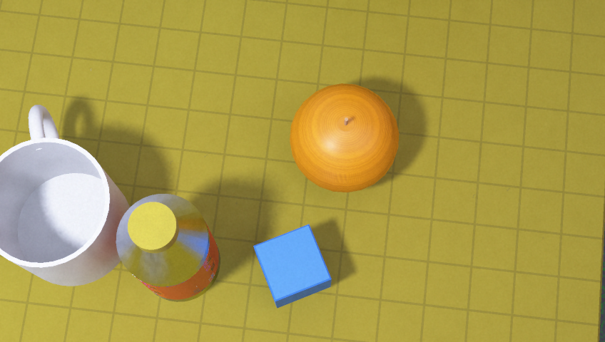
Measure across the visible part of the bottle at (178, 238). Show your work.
Real size: about 5.7 cm
Opposite edges: (138, 279), (201, 216)
Size in the image = sqrt((201 - 138)^2 + (279 - 216)^2) = 89 px
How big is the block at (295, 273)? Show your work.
Real size: about 4.8 cm
Opposite edges: (281, 235), (305, 296)
Size in the image = sqrt((305 - 281)^2 + (296 - 235)^2) = 66 px
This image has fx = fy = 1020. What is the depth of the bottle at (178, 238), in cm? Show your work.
Depth = focal length * real size / size in the image = 1020 * 5.7 / 89 = 65.3 cm
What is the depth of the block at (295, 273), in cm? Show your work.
Depth = focal length * real size / size in the image = 1020 * 4.8 / 66 = 74.2 cm
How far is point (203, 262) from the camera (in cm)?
67.4
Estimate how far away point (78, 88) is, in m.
0.793
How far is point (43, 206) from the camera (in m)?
0.766
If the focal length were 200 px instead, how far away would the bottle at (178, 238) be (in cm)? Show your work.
Depth = focal length * real size / size in the image = 200 * 5.7 / 89 = 12.8 cm
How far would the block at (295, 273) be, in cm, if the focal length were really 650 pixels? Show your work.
Depth = focal length * real size / size in the image = 650 * 4.8 / 66 = 47.3 cm
